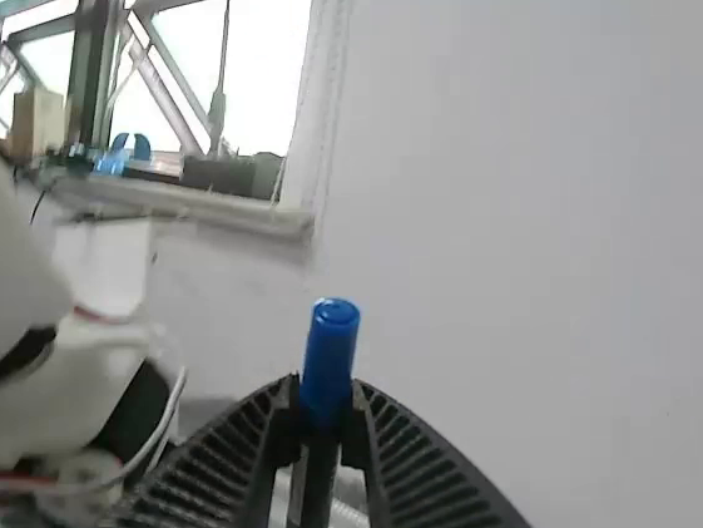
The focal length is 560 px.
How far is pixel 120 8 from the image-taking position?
4.021ft

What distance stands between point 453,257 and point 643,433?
0.191 m

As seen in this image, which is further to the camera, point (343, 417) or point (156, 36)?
point (156, 36)

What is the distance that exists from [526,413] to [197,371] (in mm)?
423

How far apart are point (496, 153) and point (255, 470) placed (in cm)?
40.8

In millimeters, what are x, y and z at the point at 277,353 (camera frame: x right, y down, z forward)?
(-80, 96, 607)

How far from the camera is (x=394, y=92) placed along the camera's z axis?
1.746 feet

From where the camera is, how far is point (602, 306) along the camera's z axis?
0.396m

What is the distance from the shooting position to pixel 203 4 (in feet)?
3.335

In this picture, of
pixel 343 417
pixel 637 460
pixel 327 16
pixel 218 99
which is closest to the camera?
pixel 343 417

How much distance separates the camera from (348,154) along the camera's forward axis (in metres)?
0.561

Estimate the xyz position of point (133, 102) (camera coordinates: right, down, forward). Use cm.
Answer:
(-44.2, -32.7, 116.6)

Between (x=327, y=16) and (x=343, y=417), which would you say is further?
(x=327, y=16)

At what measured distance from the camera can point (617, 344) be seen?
387mm

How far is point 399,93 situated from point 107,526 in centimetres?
49.6

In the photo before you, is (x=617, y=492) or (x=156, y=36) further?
(x=156, y=36)

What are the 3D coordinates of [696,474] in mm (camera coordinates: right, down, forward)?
(218, 133, 351)

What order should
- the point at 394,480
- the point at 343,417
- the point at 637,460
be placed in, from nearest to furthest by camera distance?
1. the point at 394,480
2. the point at 343,417
3. the point at 637,460

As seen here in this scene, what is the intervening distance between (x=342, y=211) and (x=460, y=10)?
207 millimetres

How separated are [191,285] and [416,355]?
35.2 centimetres

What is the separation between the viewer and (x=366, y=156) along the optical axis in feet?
1.792

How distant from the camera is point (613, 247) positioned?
395 millimetres

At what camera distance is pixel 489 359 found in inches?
17.65
